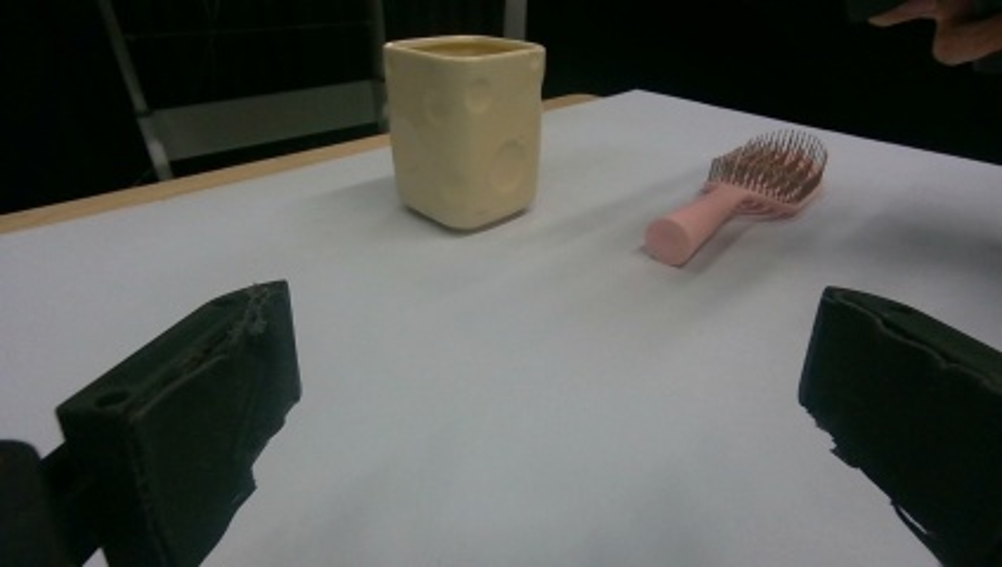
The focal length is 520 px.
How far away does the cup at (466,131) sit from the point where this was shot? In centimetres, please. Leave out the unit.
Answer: 30.0
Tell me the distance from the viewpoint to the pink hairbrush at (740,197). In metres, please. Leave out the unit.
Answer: 0.357
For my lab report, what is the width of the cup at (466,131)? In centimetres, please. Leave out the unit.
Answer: 9.7
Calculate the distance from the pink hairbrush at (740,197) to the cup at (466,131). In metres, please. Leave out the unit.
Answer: 0.198
